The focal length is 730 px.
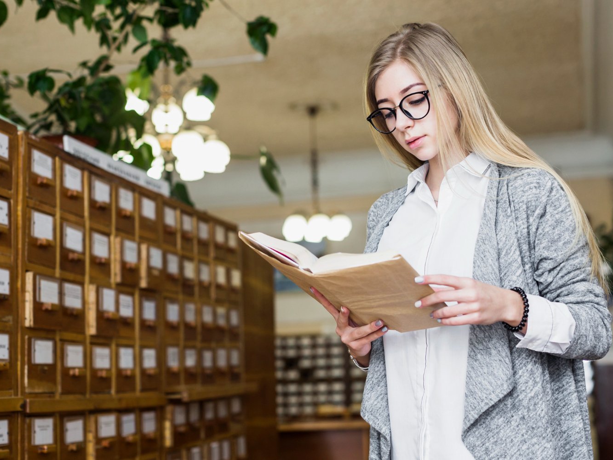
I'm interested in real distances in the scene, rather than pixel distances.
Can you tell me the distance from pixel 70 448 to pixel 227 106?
4.76 meters

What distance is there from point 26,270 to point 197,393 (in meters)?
1.23

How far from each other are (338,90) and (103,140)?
367 centimetres

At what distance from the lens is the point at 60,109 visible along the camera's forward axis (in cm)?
273

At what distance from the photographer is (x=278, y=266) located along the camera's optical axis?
121cm

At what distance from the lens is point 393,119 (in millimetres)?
1452

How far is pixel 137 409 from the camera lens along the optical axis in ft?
8.98

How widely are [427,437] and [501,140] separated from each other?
21.6 inches

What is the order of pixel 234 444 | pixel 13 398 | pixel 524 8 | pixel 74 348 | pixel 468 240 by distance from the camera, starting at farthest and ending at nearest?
pixel 524 8, pixel 234 444, pixel 74 348, pixel 13 398, pixel 468 240

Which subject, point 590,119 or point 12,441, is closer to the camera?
point 12,441

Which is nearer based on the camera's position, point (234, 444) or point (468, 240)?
point (468, 240)

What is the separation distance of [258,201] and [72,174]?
6.28 meters

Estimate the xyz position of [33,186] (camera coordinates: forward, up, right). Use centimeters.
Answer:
(212, 13, -80)

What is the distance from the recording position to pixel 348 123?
719cm

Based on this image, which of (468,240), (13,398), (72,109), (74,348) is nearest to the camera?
(468,240)

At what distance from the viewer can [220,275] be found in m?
3.63

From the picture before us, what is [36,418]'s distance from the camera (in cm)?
208

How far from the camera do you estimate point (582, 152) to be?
25.5 feet

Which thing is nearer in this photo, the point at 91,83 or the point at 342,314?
the point at 342,314

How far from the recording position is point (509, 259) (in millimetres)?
1253

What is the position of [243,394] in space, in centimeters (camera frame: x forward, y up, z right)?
(386, -88, -33)

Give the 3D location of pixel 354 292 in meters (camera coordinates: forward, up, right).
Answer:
(1.21, -0.10, 0.08)

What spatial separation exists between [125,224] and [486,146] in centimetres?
171
